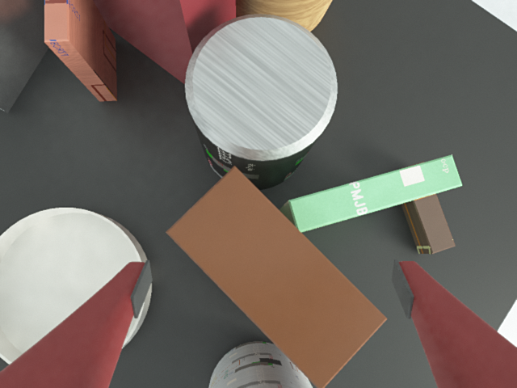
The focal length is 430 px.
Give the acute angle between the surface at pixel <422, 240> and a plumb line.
0°
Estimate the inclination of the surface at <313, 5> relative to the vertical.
5°
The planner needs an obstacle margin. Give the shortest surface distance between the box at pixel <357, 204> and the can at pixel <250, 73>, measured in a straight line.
2.1 centimeters
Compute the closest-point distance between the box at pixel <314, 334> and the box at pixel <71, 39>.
11.2 centimeters
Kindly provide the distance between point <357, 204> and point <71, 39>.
17.0 centimeters
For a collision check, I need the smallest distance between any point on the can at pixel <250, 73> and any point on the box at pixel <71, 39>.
6.6 centimeters
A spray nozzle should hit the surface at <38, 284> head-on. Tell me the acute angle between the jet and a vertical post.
0°
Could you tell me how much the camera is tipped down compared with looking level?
82°
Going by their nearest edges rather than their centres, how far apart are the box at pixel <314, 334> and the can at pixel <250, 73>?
0.9 centimeters
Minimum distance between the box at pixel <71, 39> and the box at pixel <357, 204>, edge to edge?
14.0 centimeters
